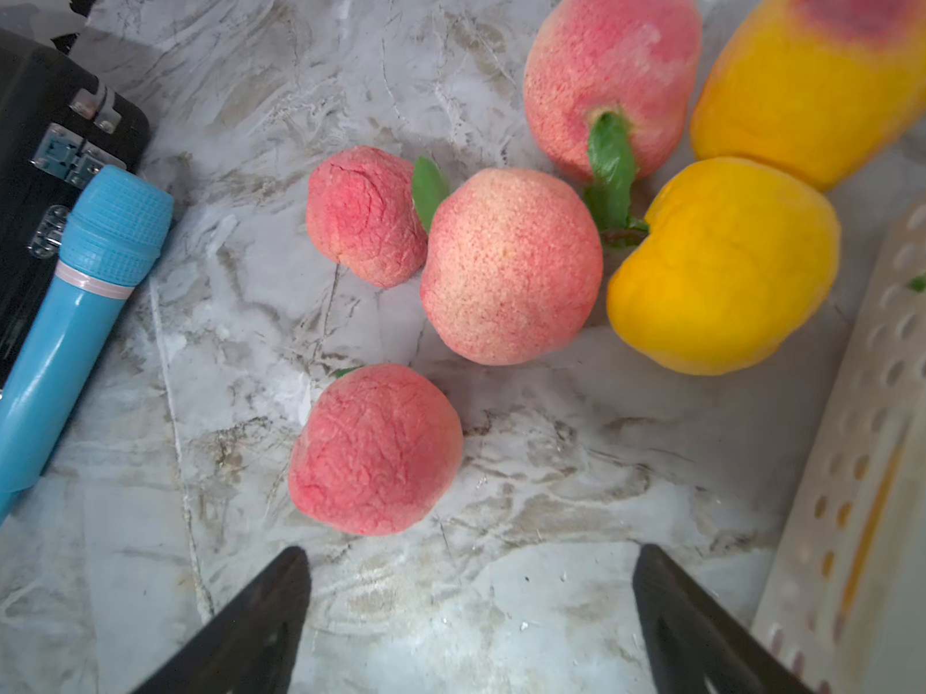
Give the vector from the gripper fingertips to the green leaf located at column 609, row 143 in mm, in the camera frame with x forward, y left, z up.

(56, -53, 124)

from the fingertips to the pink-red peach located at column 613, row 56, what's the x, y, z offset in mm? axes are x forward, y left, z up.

(40, -48, 144)

